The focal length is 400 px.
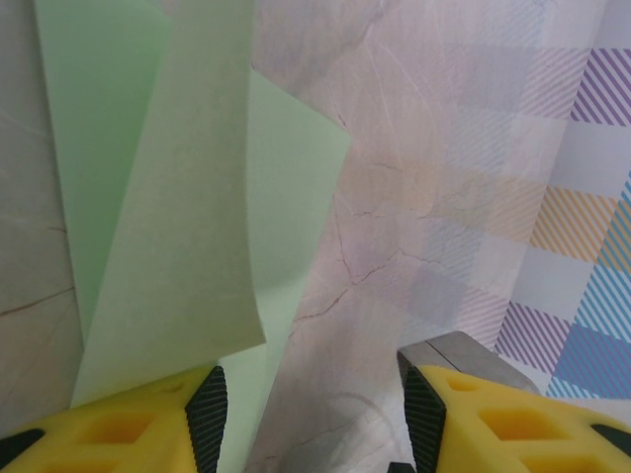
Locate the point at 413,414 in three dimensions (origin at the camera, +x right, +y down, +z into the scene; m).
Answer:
(0.022, 0.040, 0.088)

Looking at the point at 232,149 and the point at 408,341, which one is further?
the point at 408,341

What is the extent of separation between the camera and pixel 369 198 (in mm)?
135

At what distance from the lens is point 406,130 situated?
0.14 meters

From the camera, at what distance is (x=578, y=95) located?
0.51 meters

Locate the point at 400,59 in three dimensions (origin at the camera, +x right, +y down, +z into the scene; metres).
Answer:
(0.027, -0.056, 0.124)

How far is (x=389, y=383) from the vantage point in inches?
8.50

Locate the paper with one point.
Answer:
(105, 144)

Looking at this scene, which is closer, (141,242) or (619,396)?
(141,242)

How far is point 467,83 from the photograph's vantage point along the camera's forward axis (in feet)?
0.57

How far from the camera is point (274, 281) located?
10.7 centimetres

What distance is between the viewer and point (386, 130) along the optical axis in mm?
131

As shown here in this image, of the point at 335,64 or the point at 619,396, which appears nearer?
the point at 335,64

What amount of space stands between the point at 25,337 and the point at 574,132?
0.62 m

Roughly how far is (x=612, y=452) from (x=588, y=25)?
1.470 feet

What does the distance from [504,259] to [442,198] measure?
0.771ft

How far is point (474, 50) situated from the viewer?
0.17 metres

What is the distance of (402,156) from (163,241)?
10.1cm
